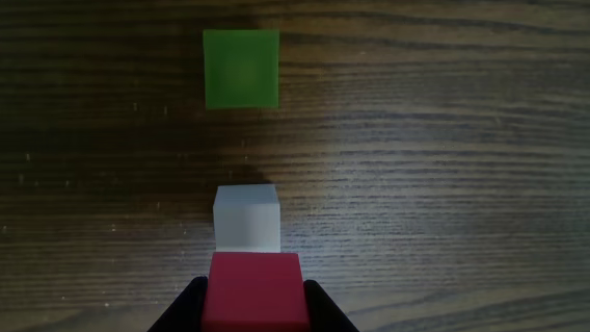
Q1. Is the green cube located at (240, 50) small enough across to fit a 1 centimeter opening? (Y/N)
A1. N

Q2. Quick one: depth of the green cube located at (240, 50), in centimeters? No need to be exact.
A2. Around 11 centimeters.

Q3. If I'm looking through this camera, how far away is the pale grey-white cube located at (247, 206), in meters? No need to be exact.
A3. The pale grey-white cube located at (247, 206) sits about 0.13 meters away.

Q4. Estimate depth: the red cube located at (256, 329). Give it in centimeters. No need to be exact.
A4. It's 8 centimeters away.

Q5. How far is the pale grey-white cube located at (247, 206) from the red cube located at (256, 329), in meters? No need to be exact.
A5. Around 0.06 meters, point to point.

